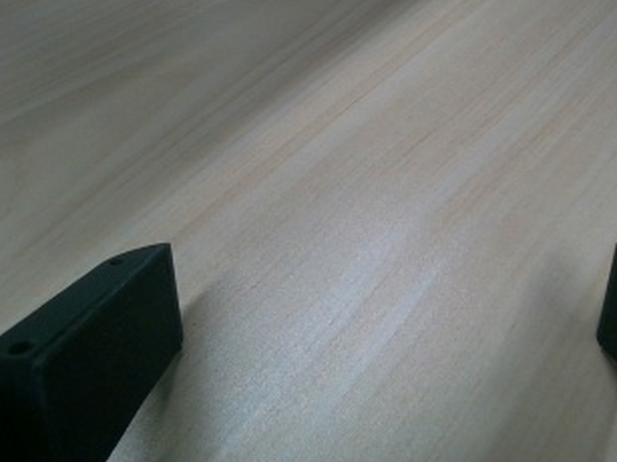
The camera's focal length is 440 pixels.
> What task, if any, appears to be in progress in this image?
No clear task; the open gripper is over a bare surface.
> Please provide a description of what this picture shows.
The picture shows a close view of a pale wood-grain surface with nothing resting between two dark gripper fingers, which are partly visible at the left and right edges.
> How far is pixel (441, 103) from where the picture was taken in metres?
0.183m
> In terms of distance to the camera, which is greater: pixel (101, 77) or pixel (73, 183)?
pixel (101, 77)
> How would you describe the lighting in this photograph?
The lighting is rather dim, with a soft sheen reflected near the centre and darker shadows elsewhere.
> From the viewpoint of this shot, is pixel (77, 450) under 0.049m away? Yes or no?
no
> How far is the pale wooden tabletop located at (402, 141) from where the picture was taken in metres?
0.173m
